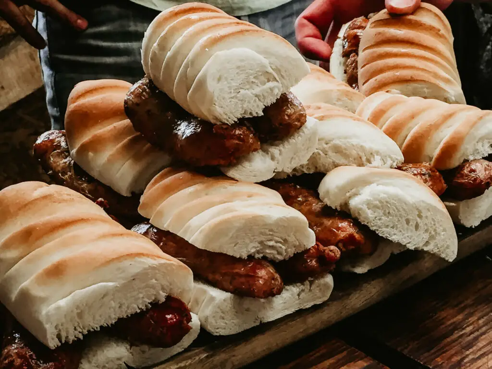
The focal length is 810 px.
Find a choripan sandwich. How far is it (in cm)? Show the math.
Position in the image: (238, 248)
Edges: (146, 189), (320, 302)
Size in pixels = sqrt((320 - 146)^2 + (302 - 189)^2) = 207 px
Actual size: about 11.3 cm
Depth = focal length * actual size / size in pixels = 810 * 11.3 / 207 = 44.2 cm
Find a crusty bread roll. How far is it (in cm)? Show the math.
Position in the image: (225, 215)
Edges: (144, 193), (313, 239)
Size in pixels = sqrt((313 - 144)^2 + (239 - 193)^2) = 175 px
Actual size: about 9.5 cm
Depth = focal length * actual size / size in pixels = 810 * 9.5 / 175 = 44.0 cm
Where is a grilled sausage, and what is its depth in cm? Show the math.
Position in the image: (205, 132)
Edges: (130, 119), (299, 128)
Size in pixels = sqrt((299 - 130)^2 + (128 - 119)^2) = 169 px
Actual size: about 9.7 cm
Depth = focal length * actual size / size in pixels = 810 * 9.7 / 169 = 46.5 cm
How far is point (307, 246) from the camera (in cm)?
44.8
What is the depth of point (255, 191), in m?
0.447
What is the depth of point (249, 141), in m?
0.451
